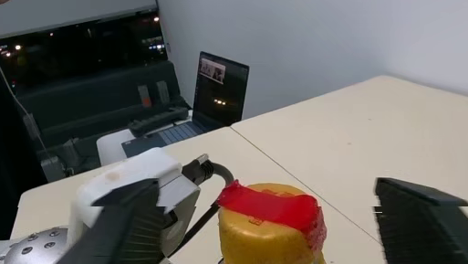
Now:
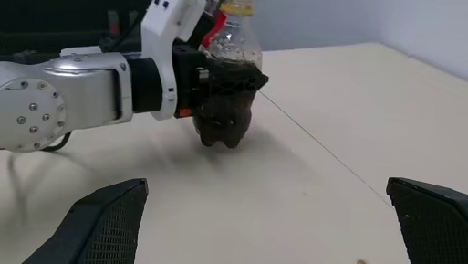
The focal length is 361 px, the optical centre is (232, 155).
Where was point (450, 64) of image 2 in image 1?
[458, 85]
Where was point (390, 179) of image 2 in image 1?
on the gripper
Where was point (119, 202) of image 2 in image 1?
on the gripper
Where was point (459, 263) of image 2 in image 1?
on the gripper
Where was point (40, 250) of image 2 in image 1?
on the gripper
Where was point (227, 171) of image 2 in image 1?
hidden
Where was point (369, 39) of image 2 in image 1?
[375, 74]
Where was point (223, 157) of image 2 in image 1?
hidden
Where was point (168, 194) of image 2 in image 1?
out of view
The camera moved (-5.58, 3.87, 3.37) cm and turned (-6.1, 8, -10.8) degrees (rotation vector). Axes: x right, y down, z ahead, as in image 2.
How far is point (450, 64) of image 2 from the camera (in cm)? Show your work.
In image 1: (458, 85)
Lens distortion: small
Corrected for the turn = (458, 85) rotated by (6.1, -8, 10.8) degrees = (409, 88)
Shift in x = 409 - 450 = -41 px
Pixels from centre = 409 - 232 = 177 px
Depth = (focal length * move right - pixels from centre * move ahead) / shift = (361 * (-5.58) - 177 * 3.37) / (-41) = (-2014.38 - 596.49) / (-41) = -2610.87 / (-41) = 63.7 cm
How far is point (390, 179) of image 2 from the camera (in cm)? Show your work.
In image 1: it moves with the camera, so can't triangulate
Depth by eye: about 10.2 cm
